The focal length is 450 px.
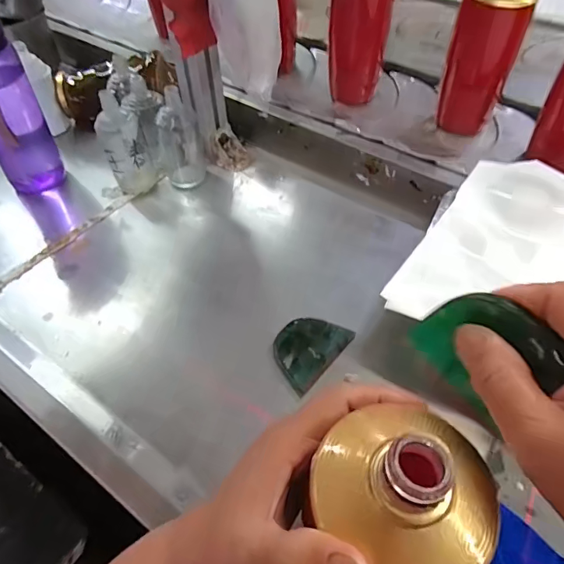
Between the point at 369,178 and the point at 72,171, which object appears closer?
the point at 369,178

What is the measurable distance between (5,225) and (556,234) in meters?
1.351

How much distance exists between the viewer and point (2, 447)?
1.700 feet

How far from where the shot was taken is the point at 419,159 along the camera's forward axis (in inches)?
22.81

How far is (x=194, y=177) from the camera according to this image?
60.6 cm

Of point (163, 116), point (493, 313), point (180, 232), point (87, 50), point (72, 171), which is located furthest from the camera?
point (87, 50)

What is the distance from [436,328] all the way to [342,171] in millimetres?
434

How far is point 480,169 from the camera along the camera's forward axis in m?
0.516

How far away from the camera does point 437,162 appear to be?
58.1cm

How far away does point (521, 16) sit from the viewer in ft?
1.653

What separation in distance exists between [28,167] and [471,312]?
55.1 cm

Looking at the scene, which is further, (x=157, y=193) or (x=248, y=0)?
(x=157, y=193)

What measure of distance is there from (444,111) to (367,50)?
0.136 metres

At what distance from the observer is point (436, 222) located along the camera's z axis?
45.1 centimetres

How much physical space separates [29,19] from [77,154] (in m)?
0.257

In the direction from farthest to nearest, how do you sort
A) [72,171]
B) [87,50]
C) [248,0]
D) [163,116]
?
[87,50] → [72,171] → [163,116] → [248,0]

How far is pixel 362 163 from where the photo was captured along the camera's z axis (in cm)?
59.3

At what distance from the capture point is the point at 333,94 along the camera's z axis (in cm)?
68.2

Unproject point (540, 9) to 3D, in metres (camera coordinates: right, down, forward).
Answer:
(0.516, -0.545, 0.895)

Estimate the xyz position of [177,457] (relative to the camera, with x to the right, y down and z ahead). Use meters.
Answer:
(-0.086, 0.144, 0.370)

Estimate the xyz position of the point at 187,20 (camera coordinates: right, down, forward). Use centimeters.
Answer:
(-10.5, -29.2, 50.0)

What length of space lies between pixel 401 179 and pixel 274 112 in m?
0.204

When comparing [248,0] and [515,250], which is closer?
[248,0]
